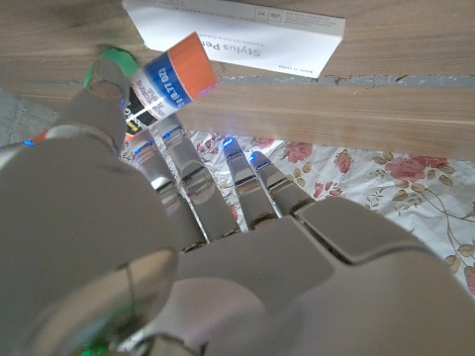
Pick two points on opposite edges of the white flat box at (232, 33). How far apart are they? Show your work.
True span: about 18.4 cm
Edges: (130, 18), (335, 49)
Span in the image = sqrt((335 - 130)^2 + (49 - 18)^2) = 207 px
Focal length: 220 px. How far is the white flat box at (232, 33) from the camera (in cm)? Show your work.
Distance = focal length * true span / span in the image = 220 * 18.4 / 207 = 19.6 cm
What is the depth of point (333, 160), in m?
0.479
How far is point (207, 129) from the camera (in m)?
0.579
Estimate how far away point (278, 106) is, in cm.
35.5
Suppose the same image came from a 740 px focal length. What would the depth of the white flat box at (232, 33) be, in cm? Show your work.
Distance = focal length * true span / span in the image = 740 * 18.4 / 207 = 65.8 cm
